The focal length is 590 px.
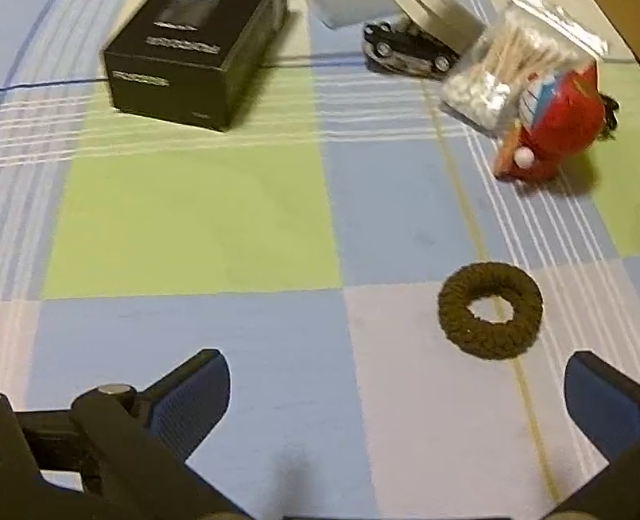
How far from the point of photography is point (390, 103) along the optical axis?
347 mm

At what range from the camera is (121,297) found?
0.877 feet

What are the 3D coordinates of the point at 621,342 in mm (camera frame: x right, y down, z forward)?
(139, 41, 250)

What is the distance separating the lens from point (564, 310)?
261mm

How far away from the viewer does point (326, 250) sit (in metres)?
0.284

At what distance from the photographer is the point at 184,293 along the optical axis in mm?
269

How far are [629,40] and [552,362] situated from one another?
288mm

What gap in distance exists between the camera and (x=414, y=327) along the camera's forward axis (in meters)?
0.258

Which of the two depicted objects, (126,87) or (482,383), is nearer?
(482,383)

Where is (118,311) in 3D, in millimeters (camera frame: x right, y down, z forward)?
(-93, 24, 263)

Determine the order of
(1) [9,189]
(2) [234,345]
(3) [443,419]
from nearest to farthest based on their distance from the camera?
(3) [443,419] < (2) [234,345] < (1) [9,189]

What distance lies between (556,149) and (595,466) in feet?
0.505

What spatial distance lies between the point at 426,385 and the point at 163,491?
183 millimetres

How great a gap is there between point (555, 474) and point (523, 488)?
15mm

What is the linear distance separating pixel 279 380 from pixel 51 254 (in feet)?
0.445

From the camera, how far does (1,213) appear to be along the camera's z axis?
11.66 inches

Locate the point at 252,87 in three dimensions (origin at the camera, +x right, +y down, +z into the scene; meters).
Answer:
(-0.043, -0.105, 0.356)

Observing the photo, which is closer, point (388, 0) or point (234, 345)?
point (234, 345)

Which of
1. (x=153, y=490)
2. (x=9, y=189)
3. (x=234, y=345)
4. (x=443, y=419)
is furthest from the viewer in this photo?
(x=9, y=189)

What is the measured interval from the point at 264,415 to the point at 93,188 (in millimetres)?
159

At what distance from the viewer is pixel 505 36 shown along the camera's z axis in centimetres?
32.6

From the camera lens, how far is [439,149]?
32.4 cm

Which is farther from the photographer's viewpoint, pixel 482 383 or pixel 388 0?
pixel 388 0
